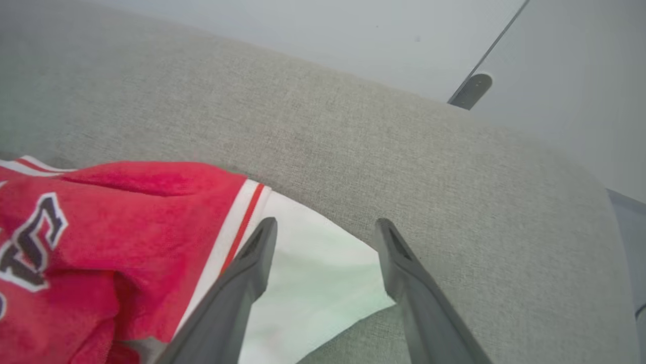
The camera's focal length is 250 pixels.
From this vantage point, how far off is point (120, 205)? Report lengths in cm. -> Its depth is about 12.8 cm.
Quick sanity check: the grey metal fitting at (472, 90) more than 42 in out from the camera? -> no
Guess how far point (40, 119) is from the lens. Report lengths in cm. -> About 18.4 cm from the camera.
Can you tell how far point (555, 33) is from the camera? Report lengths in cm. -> Roughly 35.8 cm from the viewpoint.
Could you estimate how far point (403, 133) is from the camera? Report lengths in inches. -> That's 9.4 in.
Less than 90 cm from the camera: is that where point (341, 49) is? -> yes
